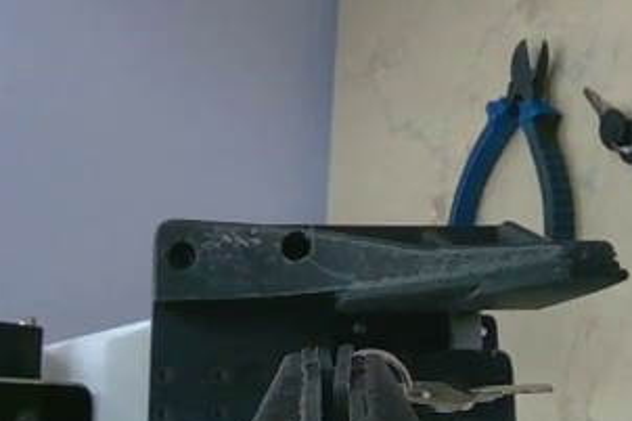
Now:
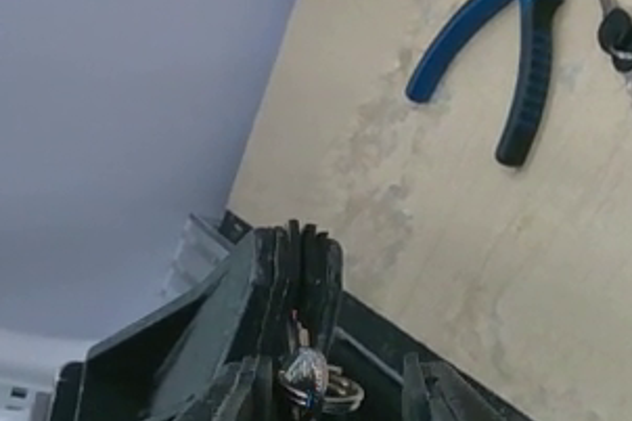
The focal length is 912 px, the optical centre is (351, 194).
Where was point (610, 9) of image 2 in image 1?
[603, 111]
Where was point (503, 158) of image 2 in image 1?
hidden
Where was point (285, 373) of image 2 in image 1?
moved
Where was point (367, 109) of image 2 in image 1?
hidden
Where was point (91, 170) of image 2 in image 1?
hidden
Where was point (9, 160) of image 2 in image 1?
hidden
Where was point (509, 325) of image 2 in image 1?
out of view
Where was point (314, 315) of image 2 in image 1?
moved
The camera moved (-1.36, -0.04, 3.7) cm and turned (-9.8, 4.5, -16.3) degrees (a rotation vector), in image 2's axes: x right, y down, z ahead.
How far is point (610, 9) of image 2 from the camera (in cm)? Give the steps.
Same point in image 1: (603, 111)
Lens distortion: small
Corrected for the turn = (603, 111) rotated by (9.8, -4.5, 16.3) degrees = (568, 20)
Disparity in x = 568 − 610 = -42 px
Pixels from centre = 568 − 351 = 217 px
Depth = (focal length × move right − pixels from centre × move ahead) / disparity = (912 × (-1.36) − 217 × 3.7) / (-42) = (-1240.32 − 802.9) / (-42) = -2043.22 / (-42) = 48.6 cm
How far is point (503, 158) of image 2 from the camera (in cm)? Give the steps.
Same point in image 1: hidden, so can't triangulate
Depth by eye ≈ 51.7 cm
